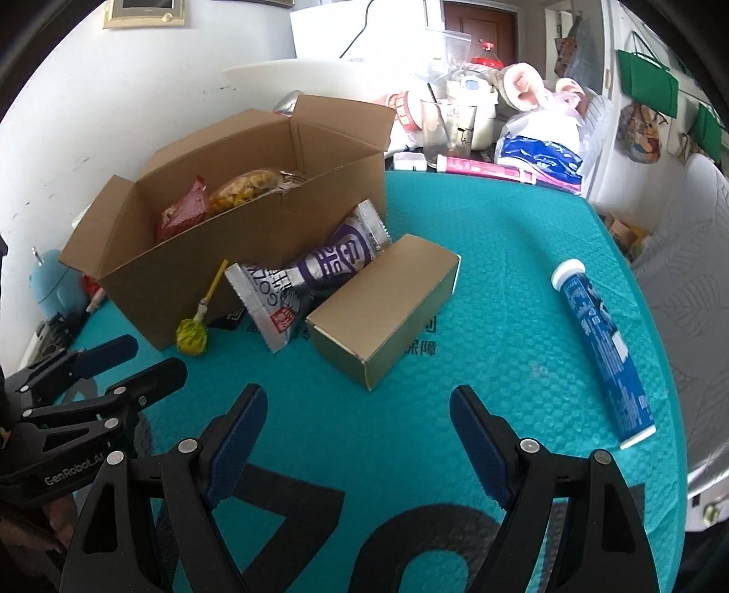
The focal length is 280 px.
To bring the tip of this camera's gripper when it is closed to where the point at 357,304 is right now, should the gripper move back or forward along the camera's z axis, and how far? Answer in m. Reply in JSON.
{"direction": "forward", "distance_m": 0.026}

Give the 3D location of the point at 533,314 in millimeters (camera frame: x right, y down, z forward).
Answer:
(131, 3, 182)

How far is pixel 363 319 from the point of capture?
14.8 cm

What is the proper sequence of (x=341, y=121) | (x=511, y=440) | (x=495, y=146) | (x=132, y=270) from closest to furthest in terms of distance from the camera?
(x=511, y=440) → (x=132, y=270) → (x=341, y=121) → (x=495, y=146)

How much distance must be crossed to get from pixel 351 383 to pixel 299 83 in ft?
1.838

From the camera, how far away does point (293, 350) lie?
18.4 centimetres

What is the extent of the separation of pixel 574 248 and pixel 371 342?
0.807 ft

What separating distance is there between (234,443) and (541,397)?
16.7 centimetres

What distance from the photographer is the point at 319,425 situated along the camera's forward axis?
14.8 cm

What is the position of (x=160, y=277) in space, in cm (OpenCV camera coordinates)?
(-13.4, -2.3, 15.3)

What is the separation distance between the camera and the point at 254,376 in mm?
173

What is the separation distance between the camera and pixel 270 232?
0.587ft

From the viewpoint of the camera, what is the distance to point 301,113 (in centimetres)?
29.1

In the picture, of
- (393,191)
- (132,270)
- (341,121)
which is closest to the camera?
(132,270)

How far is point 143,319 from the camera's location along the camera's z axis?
0.166m

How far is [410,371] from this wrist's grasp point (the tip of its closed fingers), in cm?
4.7

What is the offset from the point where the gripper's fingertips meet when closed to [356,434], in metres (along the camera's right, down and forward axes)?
(-0.003, 0.031, 0.014)

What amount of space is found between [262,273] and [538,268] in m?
0.226

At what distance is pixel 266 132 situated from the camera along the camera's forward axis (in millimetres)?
316

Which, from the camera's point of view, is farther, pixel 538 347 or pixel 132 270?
pixel 538 347

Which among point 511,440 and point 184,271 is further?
point 184,271

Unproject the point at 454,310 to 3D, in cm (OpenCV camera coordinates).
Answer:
(6.8, 0.0, 19.2)

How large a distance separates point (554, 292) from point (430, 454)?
0.550 feet

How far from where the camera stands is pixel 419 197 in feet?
0.974

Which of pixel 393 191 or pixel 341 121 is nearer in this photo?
pixel 341 121

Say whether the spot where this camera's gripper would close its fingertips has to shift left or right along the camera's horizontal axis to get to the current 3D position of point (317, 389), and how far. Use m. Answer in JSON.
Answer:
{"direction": "left", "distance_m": 0.027}

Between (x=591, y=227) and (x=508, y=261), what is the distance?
157mm
